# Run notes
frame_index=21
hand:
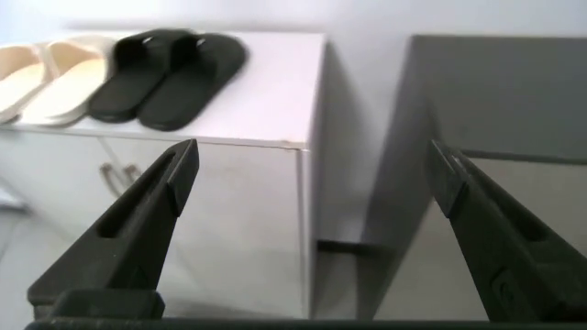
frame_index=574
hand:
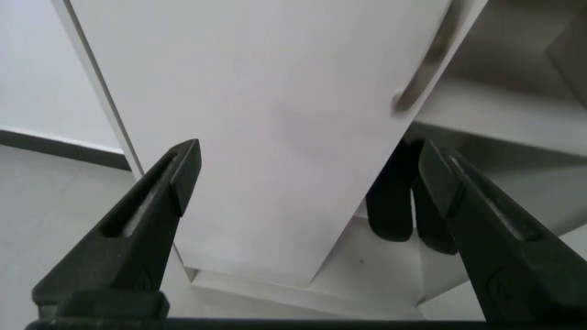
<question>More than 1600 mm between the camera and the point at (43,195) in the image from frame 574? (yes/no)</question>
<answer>no</answer>
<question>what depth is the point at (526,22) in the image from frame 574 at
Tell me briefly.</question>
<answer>Around 322 mm.</answer>
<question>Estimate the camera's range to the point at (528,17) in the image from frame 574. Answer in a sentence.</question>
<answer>It's 320 mm away.</answer>
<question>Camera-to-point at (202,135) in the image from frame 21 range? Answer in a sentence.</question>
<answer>The point at (202,135) in the image from frame 21 sits about 354 mm away.</answer>
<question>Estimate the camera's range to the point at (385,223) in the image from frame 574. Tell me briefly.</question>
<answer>Depth: 436 mm.</answer>
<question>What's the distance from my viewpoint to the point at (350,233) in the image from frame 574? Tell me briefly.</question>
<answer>About 650 mm.</answer>
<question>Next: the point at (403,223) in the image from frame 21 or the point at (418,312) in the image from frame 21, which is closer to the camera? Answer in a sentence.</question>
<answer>The nearer one is the point at (403,223) in the image from frame 21.</answer>
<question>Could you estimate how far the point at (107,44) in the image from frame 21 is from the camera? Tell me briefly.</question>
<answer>469 mm, roughly.</answer>
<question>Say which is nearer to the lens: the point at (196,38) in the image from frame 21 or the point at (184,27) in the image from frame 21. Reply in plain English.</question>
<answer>Looks like the point at (196,38) in the image from frame 21.</answer>
